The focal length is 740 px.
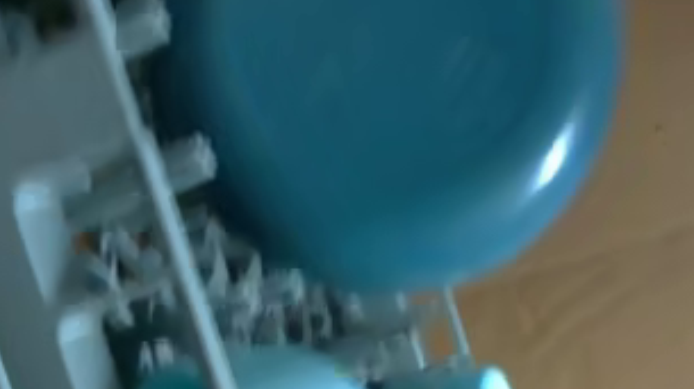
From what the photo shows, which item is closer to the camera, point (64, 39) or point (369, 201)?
point (64, 39)

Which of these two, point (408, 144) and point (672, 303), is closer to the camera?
point (408, 144)

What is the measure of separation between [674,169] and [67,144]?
0.742 m

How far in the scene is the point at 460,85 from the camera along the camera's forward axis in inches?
10.79

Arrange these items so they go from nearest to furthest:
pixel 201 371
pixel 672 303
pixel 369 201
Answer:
pixel 201 371
pixel 369 201
pixel 672 303

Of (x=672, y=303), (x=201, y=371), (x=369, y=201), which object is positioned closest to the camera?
(x=201, y=371)

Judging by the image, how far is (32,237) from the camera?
222mm

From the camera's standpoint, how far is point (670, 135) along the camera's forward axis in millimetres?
812

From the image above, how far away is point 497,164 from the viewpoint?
10.82 inches

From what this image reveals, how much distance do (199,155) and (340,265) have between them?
0.066 metres

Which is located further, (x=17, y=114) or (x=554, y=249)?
(x=554, y=249)

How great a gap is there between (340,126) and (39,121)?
10.1 centimetres

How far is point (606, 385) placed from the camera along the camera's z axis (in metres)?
0.849

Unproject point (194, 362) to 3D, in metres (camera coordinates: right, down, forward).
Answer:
(-0.045, 0.050, 0.215)

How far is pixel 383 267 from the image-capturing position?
0.282 meters

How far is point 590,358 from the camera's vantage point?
2.790 feet

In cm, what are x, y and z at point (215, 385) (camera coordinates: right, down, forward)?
(-3.8, 5.5, 20.9)

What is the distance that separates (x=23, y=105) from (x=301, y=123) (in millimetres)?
93

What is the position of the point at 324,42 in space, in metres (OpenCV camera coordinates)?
(-0.008, -0.054, 0.275)

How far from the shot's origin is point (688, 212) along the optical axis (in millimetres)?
813

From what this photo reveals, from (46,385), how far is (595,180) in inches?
28.44

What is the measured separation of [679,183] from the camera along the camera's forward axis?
0.813 meters

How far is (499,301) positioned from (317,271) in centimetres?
61.8
